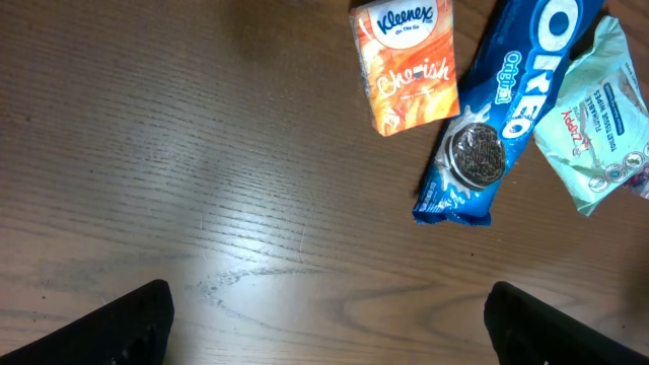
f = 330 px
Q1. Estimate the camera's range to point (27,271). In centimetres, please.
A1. It's about 22.9cm away.

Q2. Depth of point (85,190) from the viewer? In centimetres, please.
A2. Somewhere near 21.1cm.

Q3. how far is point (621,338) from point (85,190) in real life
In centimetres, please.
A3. Approximately 60.0cm.

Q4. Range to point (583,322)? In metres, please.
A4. I'd say 0.384m.

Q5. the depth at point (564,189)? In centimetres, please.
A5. 28.6cm, roughly.

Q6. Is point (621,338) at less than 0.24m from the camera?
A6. No

